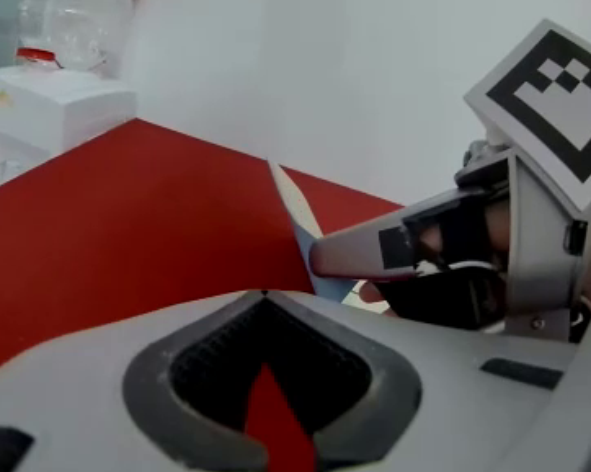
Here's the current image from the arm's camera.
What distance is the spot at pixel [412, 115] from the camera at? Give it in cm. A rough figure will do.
approximately 63 centimetres

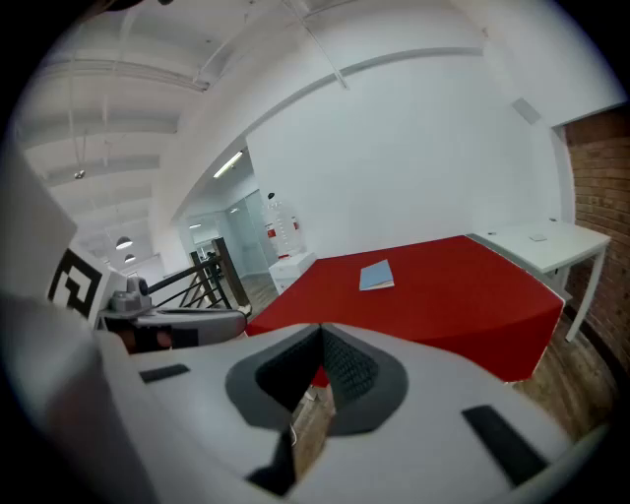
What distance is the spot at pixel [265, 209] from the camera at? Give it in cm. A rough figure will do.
approximately 108 centimetres

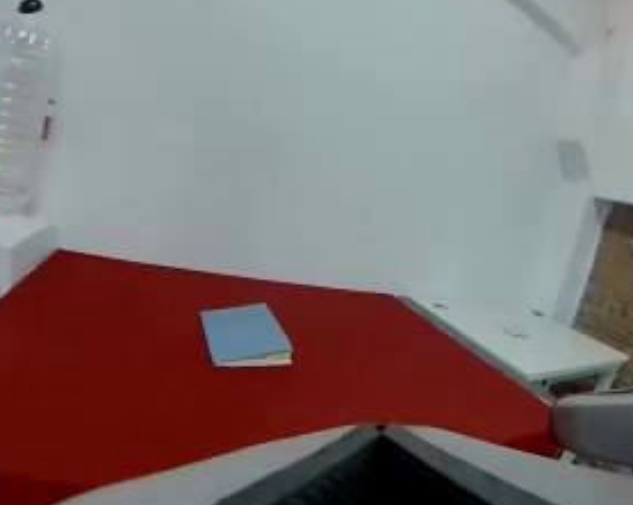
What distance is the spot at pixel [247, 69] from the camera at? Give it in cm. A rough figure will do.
approximately 98 centimetres

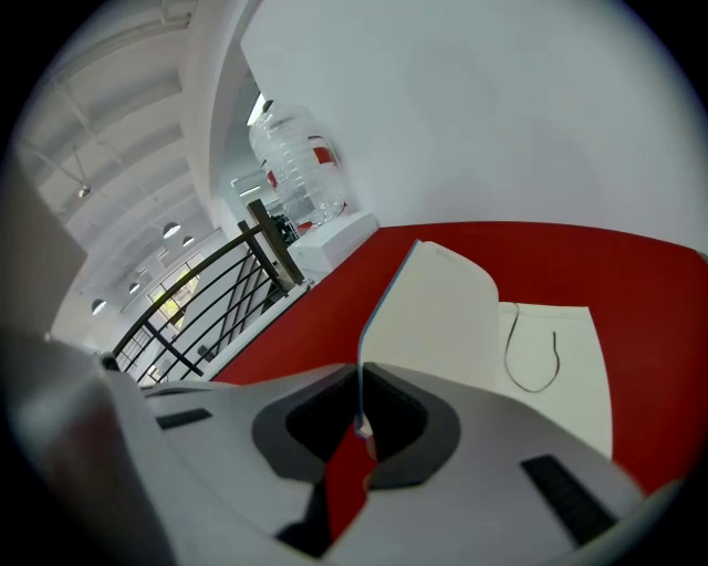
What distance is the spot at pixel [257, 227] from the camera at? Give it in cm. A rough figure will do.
approximately 168 centimetres

